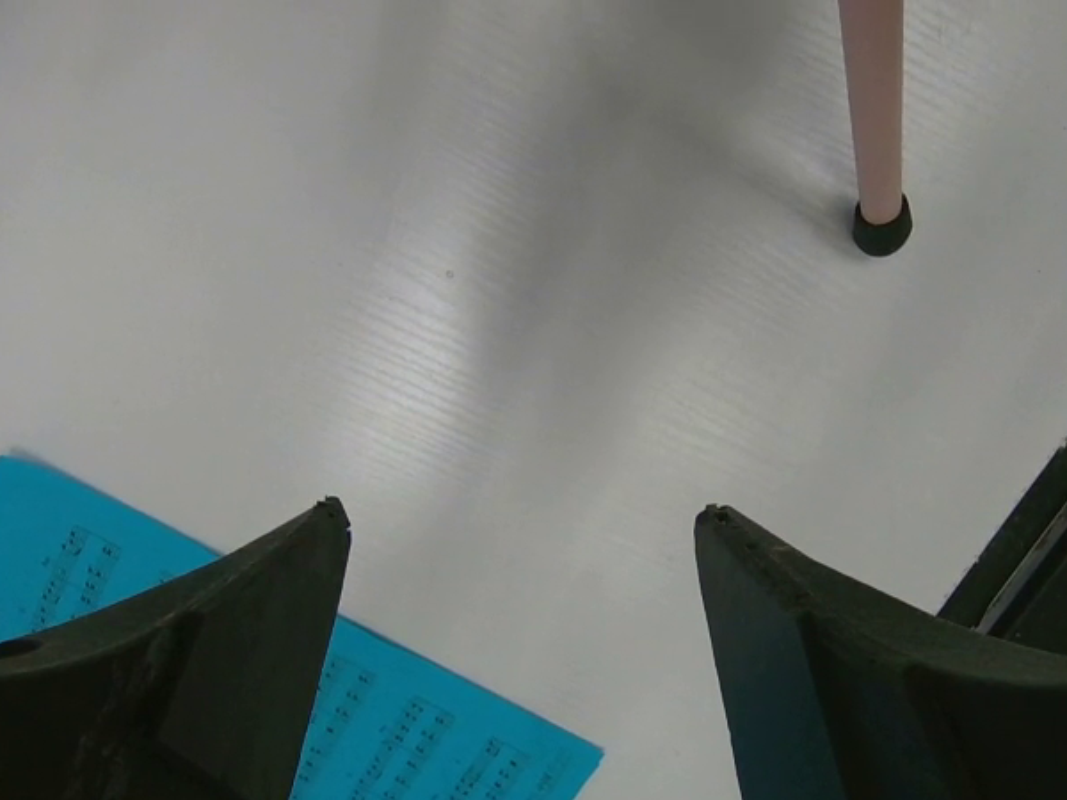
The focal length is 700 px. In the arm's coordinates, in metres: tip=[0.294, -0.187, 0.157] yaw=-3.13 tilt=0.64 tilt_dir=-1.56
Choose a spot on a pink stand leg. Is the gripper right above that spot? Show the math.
Pink stand leg: pixel (879, 114)
Spot straight below the gripper: (539, 401)
Offset right in the image ≈ 0.104 m
Offset up in the image ≈ 0.098 m
Image right, in the arm's axes = (cos(yaw), sin(yaw)) = (cos(-3.13), sin(-3.13)) = (-1.000, -0.012)
Image up, in the arm's axes = (-sin(yaw), cos(yaw)) = (0.012, -1.000)
Move = offset right · image right + offset up · image up = 0.104 · (-1.000, -0.012) + 0.098 · (0.012, -1.000) = (-0.103, -0.099) m
Goal = tip + move = (0.294, -0.187) + (-0.103, -0.099) = (0.191, -0.286) m
Length of the move = √((-0.103)² + (-0.099)²) = 0.143 m
Lined up (within 0.02 m)? 0.143 ≥ 0.02, so no
